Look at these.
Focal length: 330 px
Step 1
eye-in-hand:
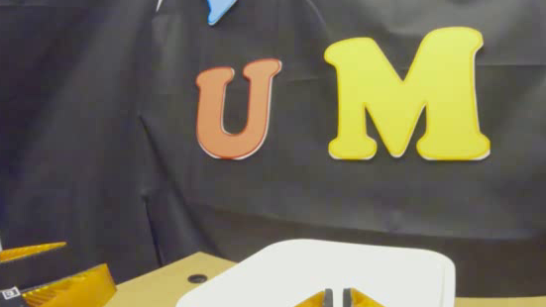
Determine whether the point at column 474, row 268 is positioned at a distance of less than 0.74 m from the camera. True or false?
True.

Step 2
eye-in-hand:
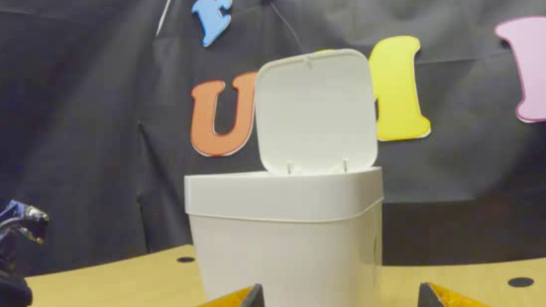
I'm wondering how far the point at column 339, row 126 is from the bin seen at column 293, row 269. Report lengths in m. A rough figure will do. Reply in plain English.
Straight-line distance, the bin seen at column 293, row 269 to the point at column 339, row 126: 0.25 m.

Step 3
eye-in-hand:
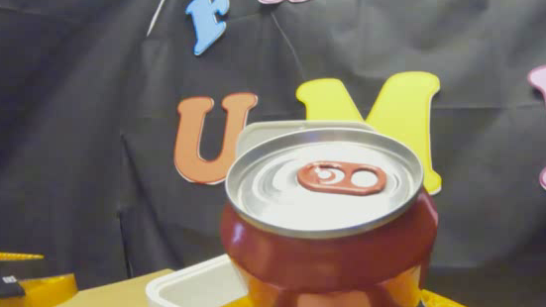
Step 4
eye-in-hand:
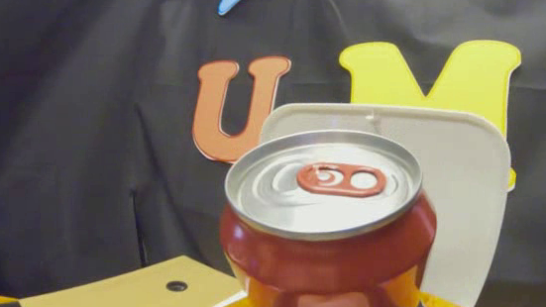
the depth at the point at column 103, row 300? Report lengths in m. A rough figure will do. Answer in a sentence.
The camera sees the point at column 103, row 300 at a depth of 0.61 m.

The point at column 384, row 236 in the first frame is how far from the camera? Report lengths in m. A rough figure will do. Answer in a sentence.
The estimated depth of the point at column 384, row 236 in the first frame from the camera is 0.64 m.

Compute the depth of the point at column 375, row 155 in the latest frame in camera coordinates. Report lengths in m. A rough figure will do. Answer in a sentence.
The point at column 375, row 155 in the latest frame lies at roughly 0.09 m from the camera.

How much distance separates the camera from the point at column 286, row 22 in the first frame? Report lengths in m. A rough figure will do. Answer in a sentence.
In camera coordinates, the point at column 286, row 22 in the first frame has a depth of 0.78 m.

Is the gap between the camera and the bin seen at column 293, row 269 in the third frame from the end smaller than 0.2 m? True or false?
False.

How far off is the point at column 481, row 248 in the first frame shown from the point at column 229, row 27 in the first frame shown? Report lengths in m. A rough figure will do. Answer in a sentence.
Measured in 3D, the distance from the point at column 229, row 27 in the first frame shown to the point at column 481, row 248 in the first frame shown is 0.97 m.

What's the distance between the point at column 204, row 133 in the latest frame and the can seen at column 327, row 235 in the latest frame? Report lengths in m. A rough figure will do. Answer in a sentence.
In the real scene, the point at column 204, row 133 in the latest frame and the can seen at column 327, row 235 in the latest frame are separated by 0.83 m, point to point.

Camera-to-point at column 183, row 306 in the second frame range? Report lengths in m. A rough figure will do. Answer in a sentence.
The camera is separated from the point at column 183, row 306 in the second frame by 0.55 m.

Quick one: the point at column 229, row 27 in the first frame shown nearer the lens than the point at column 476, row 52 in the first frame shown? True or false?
False.

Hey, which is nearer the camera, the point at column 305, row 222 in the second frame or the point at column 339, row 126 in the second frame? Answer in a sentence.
When the point at column 305, row 222 in the second frame and the point at column 339, row 126 in the second frame are compared by distance to the camera, the closer is the point at column 305, row 222 in the second frame.

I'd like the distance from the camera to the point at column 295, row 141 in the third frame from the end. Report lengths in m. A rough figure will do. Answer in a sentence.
The z-distance from the camera to the point at column 295, row 141 in the third frame from the end is 0.48 m.

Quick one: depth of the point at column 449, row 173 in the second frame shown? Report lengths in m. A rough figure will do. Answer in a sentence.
The camera is separated from the point at column 449, row 173 in the second frame shown by 0.63 m.

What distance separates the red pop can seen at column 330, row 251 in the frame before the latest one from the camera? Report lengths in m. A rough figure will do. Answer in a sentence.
The distance from the camera to the red pop can seen at column 330, row 251 in the frame before the latest one is 0.07 m.

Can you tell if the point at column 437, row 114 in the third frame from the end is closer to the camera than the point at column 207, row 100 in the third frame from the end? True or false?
True.

